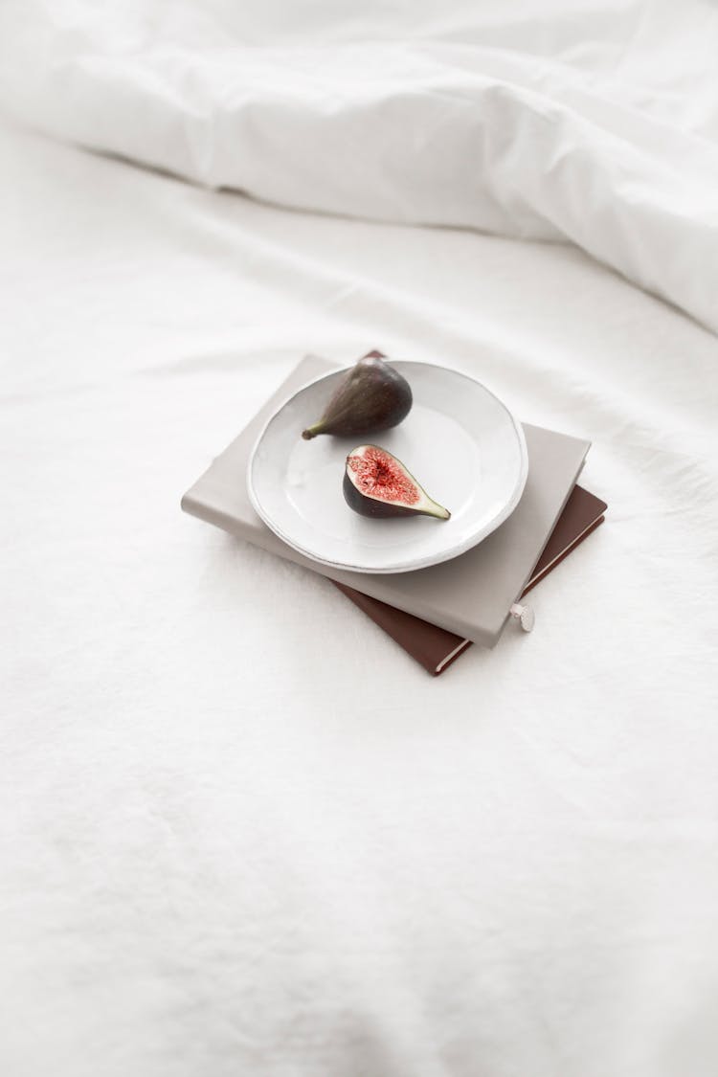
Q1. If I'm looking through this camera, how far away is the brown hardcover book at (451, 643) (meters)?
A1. 0.682 m

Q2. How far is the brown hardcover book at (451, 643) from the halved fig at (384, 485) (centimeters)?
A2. 10.2 cm

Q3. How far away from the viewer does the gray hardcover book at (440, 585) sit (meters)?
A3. 0.686 m

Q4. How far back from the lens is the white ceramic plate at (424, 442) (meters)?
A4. 0.758 m

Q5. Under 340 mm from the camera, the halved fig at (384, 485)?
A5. Nope

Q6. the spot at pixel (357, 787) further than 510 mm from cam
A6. Yep

